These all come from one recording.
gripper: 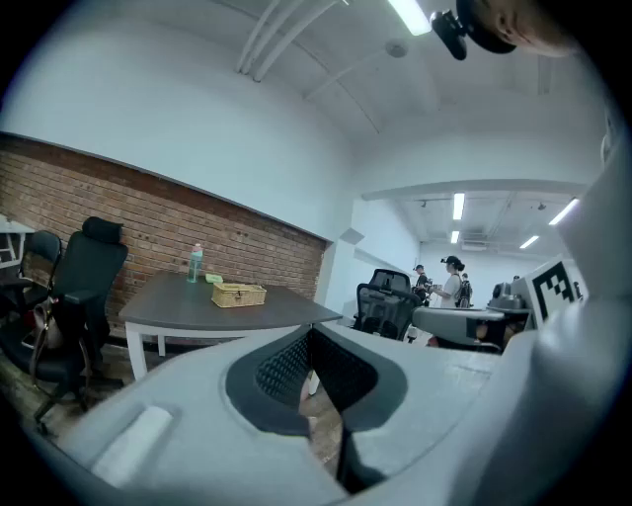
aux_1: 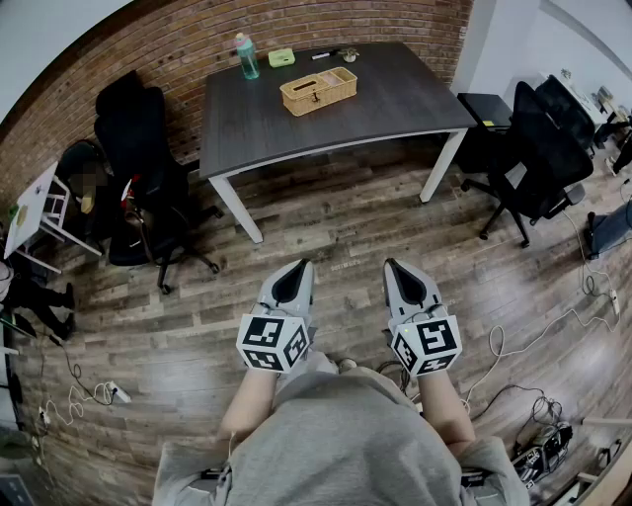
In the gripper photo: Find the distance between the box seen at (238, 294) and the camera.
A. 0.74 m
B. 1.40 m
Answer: A
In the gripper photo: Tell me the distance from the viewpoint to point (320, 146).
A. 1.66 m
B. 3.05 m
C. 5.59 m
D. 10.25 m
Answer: A
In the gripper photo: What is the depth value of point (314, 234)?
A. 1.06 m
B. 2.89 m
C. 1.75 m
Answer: C
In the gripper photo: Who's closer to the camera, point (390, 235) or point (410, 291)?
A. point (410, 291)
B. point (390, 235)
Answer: A
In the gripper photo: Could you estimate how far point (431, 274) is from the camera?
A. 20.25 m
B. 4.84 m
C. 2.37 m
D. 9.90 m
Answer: B
